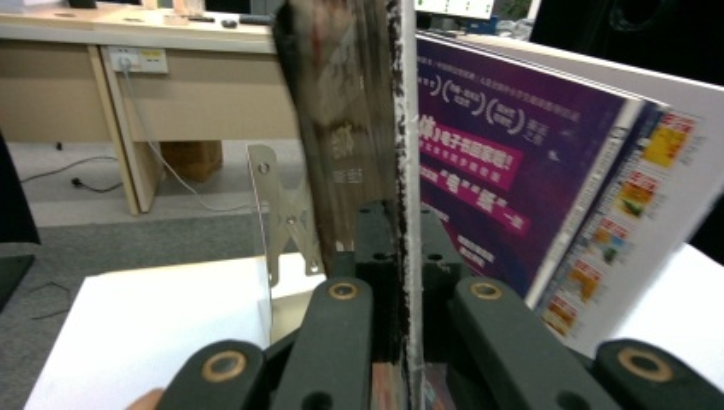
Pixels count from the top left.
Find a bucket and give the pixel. I can't tell, because I don't see any bucket.
